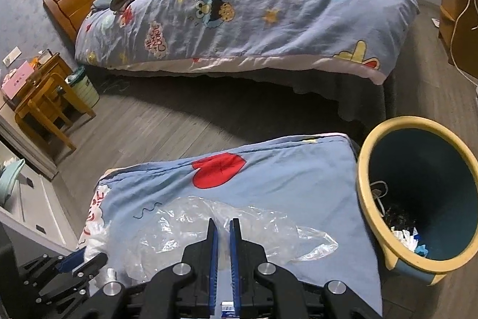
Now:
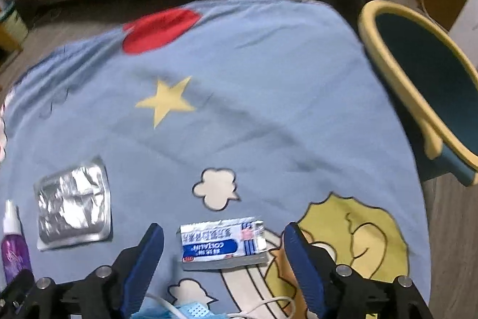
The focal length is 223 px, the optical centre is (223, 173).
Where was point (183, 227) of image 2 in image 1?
[223, 302]
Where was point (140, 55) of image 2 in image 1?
[205, 190]
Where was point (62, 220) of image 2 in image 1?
hidden
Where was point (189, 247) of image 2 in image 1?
[225, 312]
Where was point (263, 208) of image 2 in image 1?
hidden
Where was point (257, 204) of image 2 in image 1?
hidden
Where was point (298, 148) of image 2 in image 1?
[292, 266]
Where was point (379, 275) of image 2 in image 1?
out of view
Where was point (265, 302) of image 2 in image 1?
out of view
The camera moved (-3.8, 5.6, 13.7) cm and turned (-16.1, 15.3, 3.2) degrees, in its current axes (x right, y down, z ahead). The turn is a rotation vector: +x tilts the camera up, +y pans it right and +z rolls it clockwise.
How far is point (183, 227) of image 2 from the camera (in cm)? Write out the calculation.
Match in image 1: (223, 302)
Lens distortion: too large to triangulate
Depth ~ 14.4 cm
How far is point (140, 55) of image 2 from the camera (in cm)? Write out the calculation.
Match in image 1: (205, 190)
Lens distortion: too large to triangulate
Depth ~ 19.9 cm
